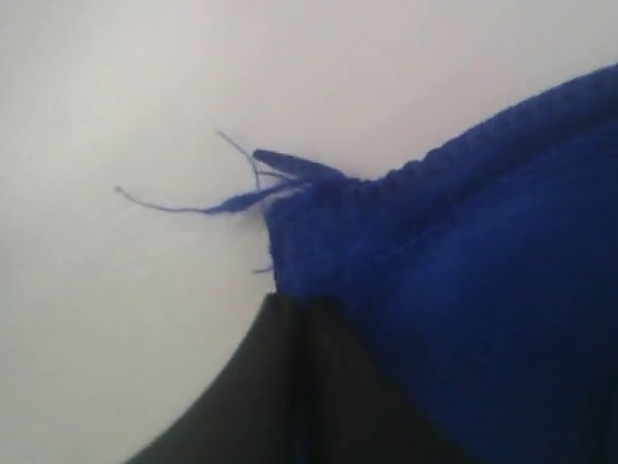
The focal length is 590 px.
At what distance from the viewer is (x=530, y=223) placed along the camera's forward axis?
0.128 metres

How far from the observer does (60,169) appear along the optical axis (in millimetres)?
145

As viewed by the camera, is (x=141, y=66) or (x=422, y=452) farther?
(x=141, y=66)

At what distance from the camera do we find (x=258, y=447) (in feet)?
0.227

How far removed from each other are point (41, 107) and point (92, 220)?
3.1cm

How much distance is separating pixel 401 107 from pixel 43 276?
0.317 ft

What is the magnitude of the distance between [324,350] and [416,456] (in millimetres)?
28

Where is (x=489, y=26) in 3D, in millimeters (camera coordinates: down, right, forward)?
(-50, 44, 141)

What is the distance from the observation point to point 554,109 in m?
0.132

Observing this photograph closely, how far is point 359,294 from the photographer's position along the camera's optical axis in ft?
0.423

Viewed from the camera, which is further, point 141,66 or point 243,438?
point 141,66

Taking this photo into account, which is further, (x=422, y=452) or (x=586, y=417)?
(x=586, y=417)

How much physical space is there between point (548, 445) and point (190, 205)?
94mm

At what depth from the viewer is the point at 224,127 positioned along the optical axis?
0.143m

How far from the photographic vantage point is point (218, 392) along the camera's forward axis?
0.269 feet

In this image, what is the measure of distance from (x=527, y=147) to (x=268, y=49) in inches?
2.57

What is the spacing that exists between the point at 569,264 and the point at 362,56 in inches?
2.62

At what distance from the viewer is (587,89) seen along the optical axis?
0.434 ft

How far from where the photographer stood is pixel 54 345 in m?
0.146

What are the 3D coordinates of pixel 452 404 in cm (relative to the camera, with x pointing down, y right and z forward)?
(3.6, 3.0, 12.7)

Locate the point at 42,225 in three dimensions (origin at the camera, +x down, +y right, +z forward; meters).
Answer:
(-0.002, -0.066, 0.145)
